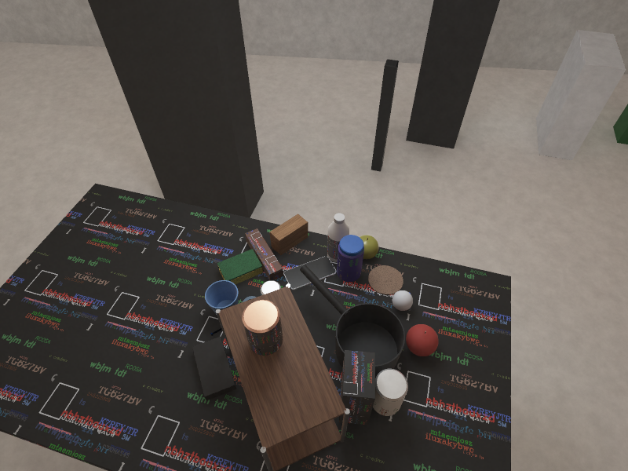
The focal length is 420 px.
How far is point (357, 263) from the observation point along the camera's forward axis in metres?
1.18

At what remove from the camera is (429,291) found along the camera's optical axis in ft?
4.04

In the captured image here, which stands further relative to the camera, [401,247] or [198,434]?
[401,247]

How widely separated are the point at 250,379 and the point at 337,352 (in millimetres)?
286

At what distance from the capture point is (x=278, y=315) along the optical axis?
831mm

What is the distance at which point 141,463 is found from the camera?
0.95 m

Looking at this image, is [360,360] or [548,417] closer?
[360,360]

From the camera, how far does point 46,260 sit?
131.1cm

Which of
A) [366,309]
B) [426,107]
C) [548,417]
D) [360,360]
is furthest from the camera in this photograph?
[426,107]

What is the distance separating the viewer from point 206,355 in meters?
1.08

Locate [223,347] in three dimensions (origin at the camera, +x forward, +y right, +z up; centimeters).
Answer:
(109.4, -23.4, -28.9)

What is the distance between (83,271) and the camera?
1284mm

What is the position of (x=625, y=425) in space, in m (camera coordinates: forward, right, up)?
(1.720, 1.262, -0.769)

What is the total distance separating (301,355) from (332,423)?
222 millimetres

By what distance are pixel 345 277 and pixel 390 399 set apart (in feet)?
1.29

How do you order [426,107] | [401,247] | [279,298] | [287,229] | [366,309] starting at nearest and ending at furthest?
[279,298] < [366,309] < [287,229] < [401,247] < [426,107]

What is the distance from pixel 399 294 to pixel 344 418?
416 millimetres

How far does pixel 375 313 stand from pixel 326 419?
0.37 meters

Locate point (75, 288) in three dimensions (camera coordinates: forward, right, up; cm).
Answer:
(124.4, -69.9, -15.5)

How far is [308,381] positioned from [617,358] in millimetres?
1744

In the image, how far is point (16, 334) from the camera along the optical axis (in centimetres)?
115.1

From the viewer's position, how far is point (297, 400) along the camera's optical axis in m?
0.83

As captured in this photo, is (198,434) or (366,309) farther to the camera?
(366,309)
